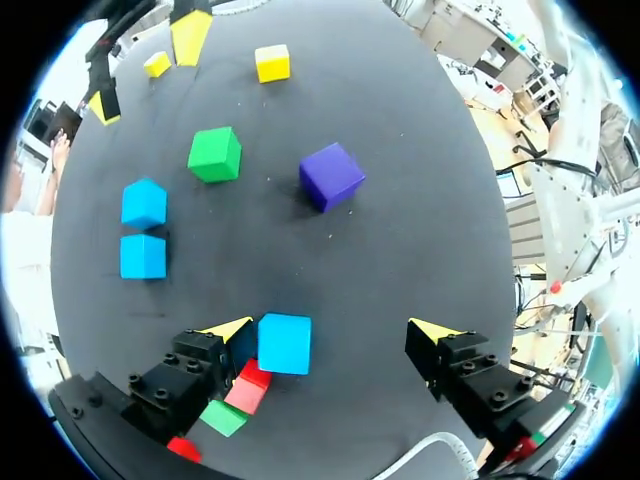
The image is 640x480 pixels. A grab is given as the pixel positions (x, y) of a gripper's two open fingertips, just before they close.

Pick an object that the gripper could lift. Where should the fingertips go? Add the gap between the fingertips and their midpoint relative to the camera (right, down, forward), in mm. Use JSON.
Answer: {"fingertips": [[294, 221], [368, 166]], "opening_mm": 69, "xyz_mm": [3, -37, 145]}

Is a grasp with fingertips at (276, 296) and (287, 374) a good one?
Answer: Yes

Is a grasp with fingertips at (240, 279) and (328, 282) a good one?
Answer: No

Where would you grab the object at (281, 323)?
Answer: [[248, 334], [325, 338]]

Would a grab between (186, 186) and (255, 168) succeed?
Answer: Yes

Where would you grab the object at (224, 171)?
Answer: [[183, 161], [265, 153]]

